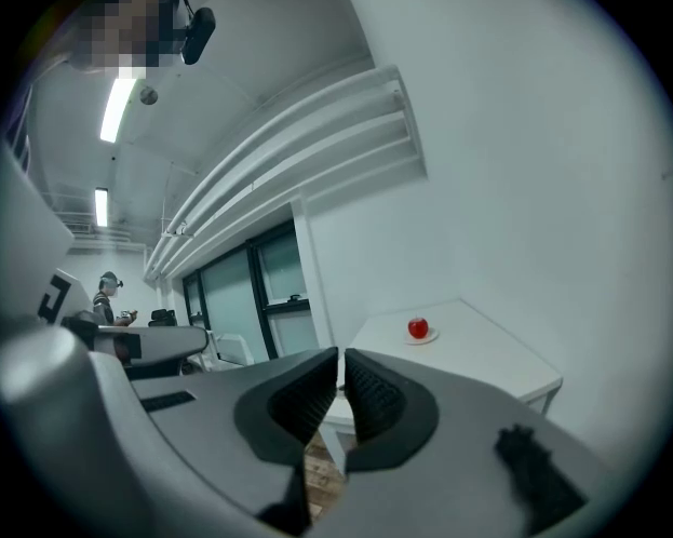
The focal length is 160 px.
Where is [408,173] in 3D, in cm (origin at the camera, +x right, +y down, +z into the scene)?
(49.2, -65.5, 96.1)

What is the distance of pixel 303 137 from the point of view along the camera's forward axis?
35.53 inches

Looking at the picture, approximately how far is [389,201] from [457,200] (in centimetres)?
47.2

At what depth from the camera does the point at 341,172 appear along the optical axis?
1151 mm

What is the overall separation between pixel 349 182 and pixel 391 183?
31.3 cm

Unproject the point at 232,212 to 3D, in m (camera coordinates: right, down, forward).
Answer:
(-1.137, -0.617, 1.565)

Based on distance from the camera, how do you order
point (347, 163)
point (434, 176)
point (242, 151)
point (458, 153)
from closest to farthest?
point (458, 153) → point (434, 176) → point (242, 151) → point (347, 163)

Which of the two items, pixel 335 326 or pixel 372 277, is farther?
pixel 335 326

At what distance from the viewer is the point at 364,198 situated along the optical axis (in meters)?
1.090

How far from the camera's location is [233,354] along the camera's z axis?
2.193m

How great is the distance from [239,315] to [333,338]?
1.630m

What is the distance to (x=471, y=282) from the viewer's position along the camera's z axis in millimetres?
678

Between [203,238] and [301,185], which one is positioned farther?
[203,238]

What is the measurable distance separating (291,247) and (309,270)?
0.607 metres

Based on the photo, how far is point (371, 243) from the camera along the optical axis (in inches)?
42.65

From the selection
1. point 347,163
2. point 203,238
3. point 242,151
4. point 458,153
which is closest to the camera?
point 458,153

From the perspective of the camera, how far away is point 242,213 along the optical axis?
5.202ft

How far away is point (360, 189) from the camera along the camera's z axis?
43.31 inches

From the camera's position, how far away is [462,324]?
0.565 m

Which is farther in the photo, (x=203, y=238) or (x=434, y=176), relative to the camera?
(x=203, y=238)

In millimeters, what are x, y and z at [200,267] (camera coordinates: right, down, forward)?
(-2454, -24, 2462)

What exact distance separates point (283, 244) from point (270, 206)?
472 mm

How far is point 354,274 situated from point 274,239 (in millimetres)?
1116
